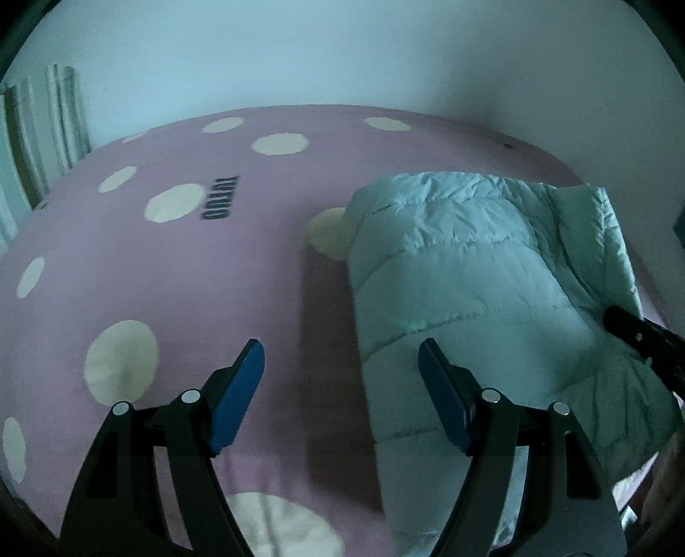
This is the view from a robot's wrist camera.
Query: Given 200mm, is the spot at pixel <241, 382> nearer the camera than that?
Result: yes
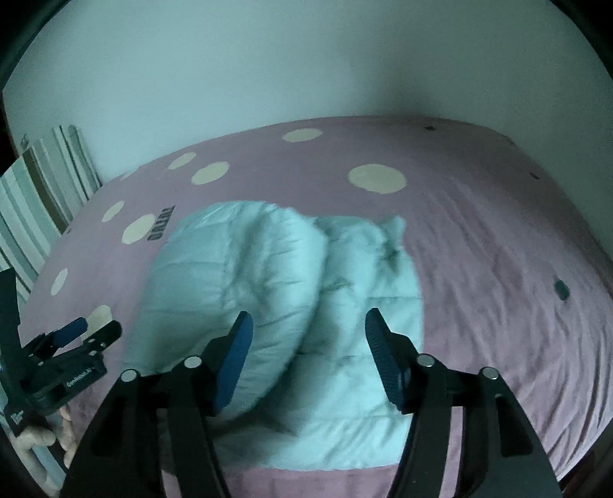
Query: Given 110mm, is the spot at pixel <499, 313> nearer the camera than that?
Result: no
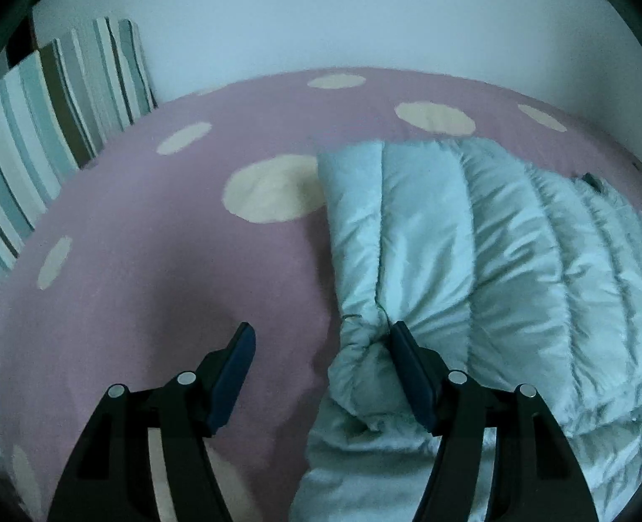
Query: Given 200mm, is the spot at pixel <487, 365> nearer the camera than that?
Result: yes
